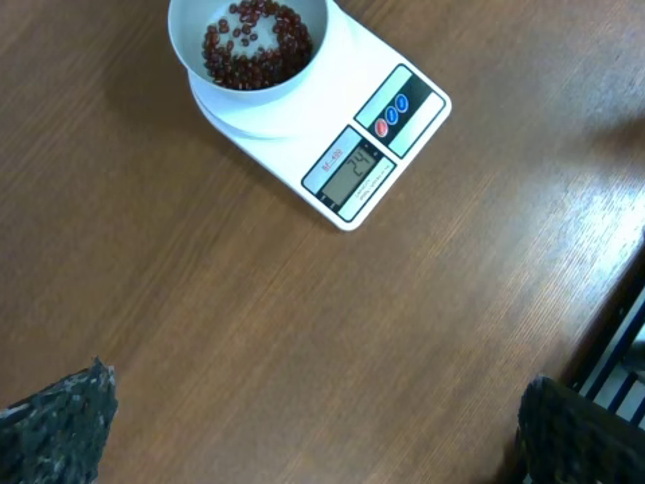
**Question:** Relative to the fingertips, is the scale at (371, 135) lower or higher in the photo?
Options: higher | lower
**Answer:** higher

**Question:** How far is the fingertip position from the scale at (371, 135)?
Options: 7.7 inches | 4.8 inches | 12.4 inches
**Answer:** 12.4 inches

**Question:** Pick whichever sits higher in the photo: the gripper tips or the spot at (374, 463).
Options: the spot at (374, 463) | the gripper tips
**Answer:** the gripper tips

